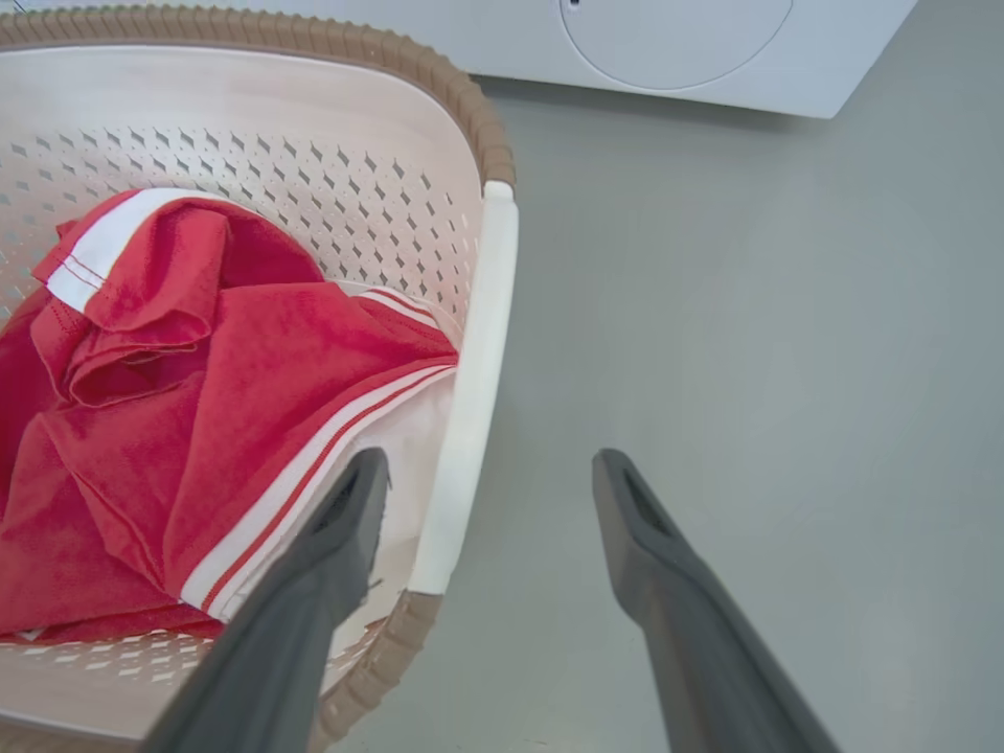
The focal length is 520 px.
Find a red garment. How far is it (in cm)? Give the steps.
Position in the image: (181, 380)
Opposite edges: (46, 641), (291, 240)
Apparent size = sqrt((291 - 46)^2 + (641 - 240)^2) = 470 px
Actual size: about 18.6 cm
Depth = focal length * actual size / apparent size = 520 * 18.6 / 470 = 20.6 cm
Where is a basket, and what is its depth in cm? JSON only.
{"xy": [14, 116], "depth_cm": 21.2}
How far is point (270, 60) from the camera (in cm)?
17.9
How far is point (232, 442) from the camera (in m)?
0.197
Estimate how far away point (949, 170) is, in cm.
28.1
